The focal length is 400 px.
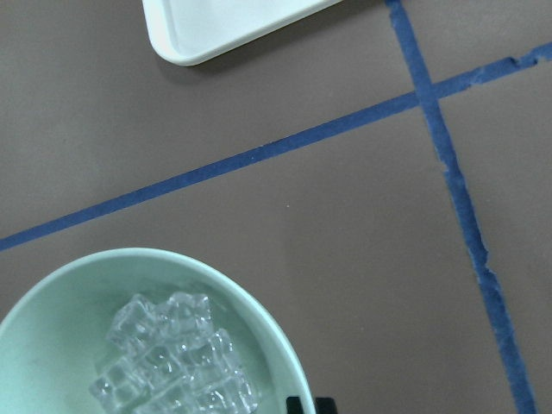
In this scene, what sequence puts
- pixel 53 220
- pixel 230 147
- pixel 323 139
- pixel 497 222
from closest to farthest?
pixel 497 222 → pixel 323 139 → pixel 230 147 → pixel 53 220

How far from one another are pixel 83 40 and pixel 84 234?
0.530ft

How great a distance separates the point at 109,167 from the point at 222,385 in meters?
0.194

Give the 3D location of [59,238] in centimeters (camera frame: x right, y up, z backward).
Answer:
(-17.3, -2.6, -31.7)

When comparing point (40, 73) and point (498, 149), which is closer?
point (498, 149)

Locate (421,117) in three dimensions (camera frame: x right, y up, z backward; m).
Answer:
(0.086, 0.053, -0.238)

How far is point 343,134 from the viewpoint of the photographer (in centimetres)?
25.2

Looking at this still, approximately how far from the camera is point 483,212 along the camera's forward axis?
0.730ft

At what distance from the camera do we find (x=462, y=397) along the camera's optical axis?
21.6cm

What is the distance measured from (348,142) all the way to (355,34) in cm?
7.1

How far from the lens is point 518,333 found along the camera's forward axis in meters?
0.211

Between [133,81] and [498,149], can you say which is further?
[133,81]

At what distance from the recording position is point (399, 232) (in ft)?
0.773

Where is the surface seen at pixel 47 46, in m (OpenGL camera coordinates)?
(-0.199, 0.139, -0.345)

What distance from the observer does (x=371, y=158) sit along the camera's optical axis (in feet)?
0.806

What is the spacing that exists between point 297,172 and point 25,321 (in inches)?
6.63

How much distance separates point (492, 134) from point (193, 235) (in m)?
0.198

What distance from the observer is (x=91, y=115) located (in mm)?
320

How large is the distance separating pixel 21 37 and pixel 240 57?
221mm

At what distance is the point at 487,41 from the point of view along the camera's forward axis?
231mm

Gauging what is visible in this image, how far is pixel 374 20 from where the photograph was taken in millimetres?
254

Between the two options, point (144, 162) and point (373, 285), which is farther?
point (144, 162)

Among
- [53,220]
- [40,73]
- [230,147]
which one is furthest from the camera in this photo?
[40,73]
